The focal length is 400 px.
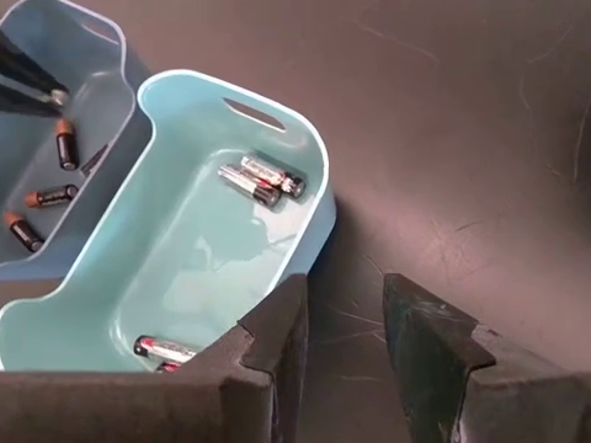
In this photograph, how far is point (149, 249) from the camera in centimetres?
30.6

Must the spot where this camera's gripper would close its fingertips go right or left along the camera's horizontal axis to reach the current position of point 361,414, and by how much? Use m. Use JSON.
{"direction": "right", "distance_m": 0.027}

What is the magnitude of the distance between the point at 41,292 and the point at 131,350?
0.382 feet

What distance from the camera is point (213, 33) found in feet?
1.180

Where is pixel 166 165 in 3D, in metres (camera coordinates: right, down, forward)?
(-0.092, -0.040, 0.289)

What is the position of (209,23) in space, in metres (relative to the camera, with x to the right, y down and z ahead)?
(-0.077, -0.179, 0.364)

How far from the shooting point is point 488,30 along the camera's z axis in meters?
0.273

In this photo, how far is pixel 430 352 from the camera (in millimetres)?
71

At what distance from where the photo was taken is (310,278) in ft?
0.880

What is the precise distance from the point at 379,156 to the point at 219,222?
0.410 feet

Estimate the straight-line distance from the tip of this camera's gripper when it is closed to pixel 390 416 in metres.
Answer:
0.159

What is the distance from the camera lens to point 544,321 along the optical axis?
0.217m

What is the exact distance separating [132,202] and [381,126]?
0.182 metres

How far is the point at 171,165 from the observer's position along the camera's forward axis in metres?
0.291

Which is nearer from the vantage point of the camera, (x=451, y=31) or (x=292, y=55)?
(x=451, y=31)

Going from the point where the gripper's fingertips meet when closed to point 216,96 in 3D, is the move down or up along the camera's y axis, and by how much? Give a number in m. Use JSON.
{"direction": "up", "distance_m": 0.096}

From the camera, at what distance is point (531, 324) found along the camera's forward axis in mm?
219

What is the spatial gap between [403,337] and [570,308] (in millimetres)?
184

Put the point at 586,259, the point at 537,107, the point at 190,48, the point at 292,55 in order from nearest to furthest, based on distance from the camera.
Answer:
the point at 586,259
the point at 537,107
the point at 292,55
the point at 190,48

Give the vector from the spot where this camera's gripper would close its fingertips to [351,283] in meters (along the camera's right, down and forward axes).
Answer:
(0.024, 0.021, 0.150)

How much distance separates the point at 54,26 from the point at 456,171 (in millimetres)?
337

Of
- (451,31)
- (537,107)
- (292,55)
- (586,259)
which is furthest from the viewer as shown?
(292,55)

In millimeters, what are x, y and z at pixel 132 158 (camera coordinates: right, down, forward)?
(-122, -48, 302)

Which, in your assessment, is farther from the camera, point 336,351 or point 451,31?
point 451,31

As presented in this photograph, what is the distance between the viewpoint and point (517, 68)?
0.259 m

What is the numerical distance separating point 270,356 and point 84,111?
388 mm

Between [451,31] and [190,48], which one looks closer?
[451,31]
